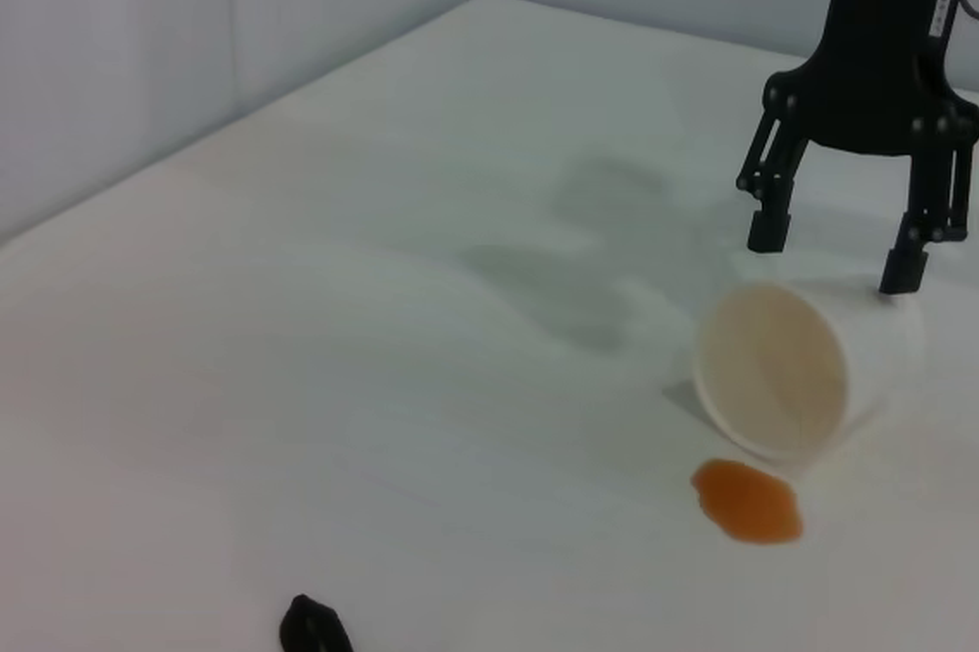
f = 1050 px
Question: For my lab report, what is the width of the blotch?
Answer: 4.3 centimetres

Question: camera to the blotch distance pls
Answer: 39.5 centimetres

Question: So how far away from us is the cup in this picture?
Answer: 42.3 centimetres

